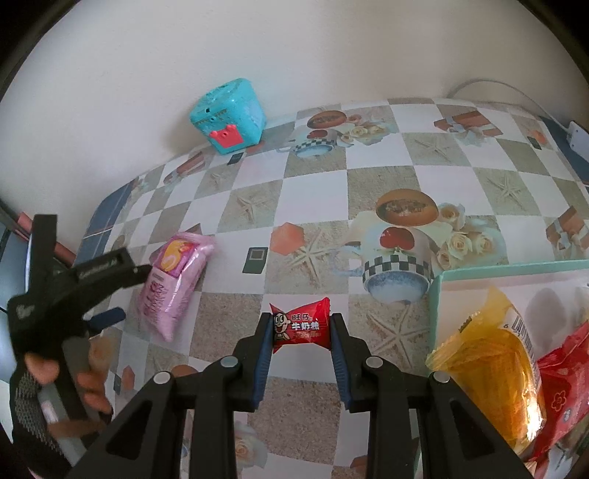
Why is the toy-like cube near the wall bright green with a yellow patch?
It's actually blue, with a pinkish-red patch.

What's the range from the camera to the pink snack packet at [173, 280]? No need to be exact.
about 18 cm

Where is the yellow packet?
The yellow packet is in the box on the right, next to a red packet.

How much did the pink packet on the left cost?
I can't tell its price from the photo.

Estimate the distance from the camera to the point at [355, 252]. No need to be exact.
about 17 cm

The small red milk candy at [300, 326] is how far from the camera? No need to be exact.
about 11 cm

Distance of the point at [327, 76] from the lens? No need to be exact.
about 24 cm

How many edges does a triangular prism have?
Nine edges.

